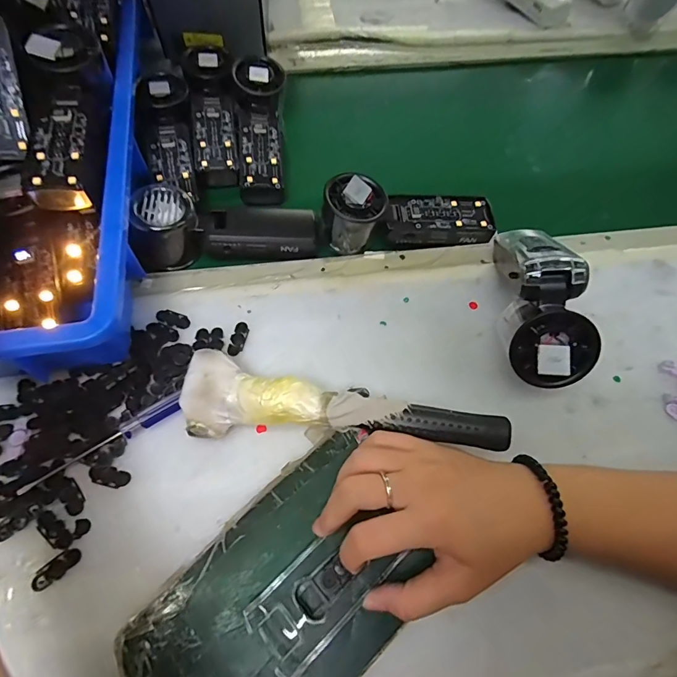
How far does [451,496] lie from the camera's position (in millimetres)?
232

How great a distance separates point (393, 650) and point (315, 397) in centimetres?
15.9

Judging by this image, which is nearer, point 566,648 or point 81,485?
point 566,648

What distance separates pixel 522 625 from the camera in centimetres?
25.3

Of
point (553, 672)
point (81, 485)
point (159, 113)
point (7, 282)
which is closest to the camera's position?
point (553, 672)

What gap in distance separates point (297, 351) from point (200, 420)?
9.4 centimetres

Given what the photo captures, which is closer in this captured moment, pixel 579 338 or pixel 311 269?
pixel 579 338

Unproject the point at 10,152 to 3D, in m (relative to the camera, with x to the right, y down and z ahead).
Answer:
(-0.276, -0.157, 0.347)

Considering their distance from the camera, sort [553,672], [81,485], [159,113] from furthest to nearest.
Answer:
[159,113] → [81,485] → [553,672]

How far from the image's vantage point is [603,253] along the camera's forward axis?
1.256 ft

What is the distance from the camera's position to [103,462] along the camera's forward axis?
0.293m

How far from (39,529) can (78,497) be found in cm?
2.8

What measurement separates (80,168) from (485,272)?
0.346 metres

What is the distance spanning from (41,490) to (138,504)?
6.9 centimetres

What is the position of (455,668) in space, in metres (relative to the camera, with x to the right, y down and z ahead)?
(0.069, 0.195, 0.244)

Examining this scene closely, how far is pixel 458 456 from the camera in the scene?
10.23 inches

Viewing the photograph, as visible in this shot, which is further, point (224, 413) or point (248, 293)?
point (248, 293)

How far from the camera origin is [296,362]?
1.090 feet

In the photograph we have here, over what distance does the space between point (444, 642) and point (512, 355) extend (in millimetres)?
188

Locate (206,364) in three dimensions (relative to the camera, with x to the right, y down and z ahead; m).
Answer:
(-0.095, 0.018, 0.294)

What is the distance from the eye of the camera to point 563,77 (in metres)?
0.683

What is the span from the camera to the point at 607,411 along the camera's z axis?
12.72 inches

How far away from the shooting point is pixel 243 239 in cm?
37.1
